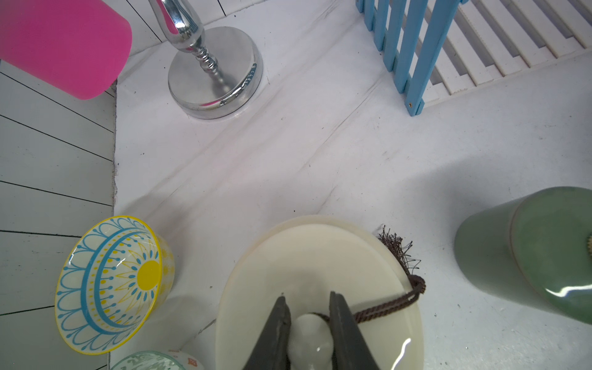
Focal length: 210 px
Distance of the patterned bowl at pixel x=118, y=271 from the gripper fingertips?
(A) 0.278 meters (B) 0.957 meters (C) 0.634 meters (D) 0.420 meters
A

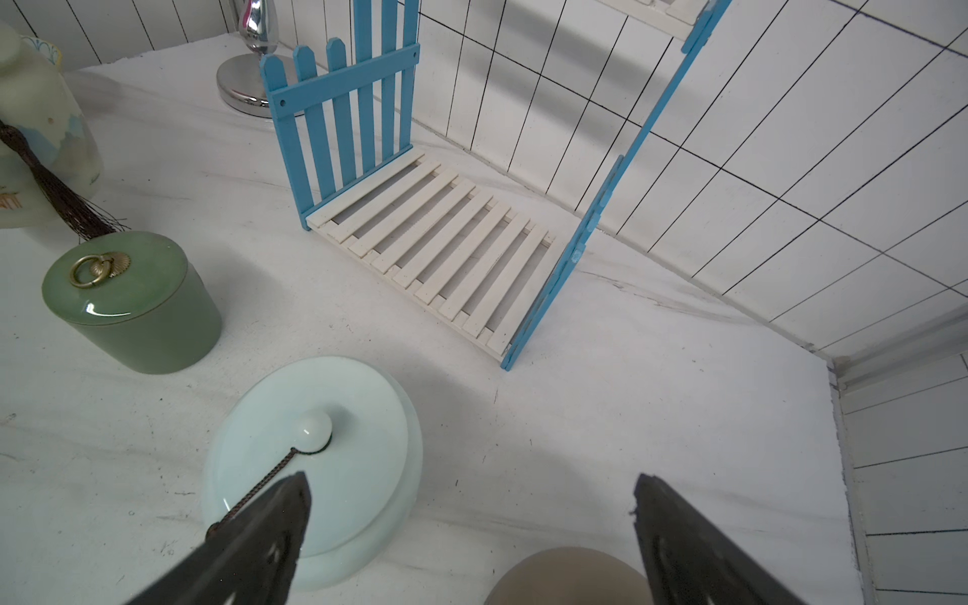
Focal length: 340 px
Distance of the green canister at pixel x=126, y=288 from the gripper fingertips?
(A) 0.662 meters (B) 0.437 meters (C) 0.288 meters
C

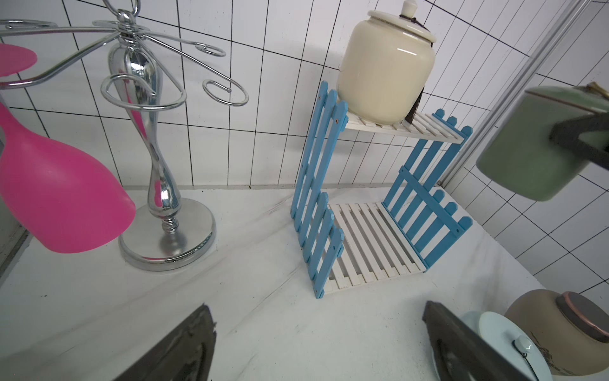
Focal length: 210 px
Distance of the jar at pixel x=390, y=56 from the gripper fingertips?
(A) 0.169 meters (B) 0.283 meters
B

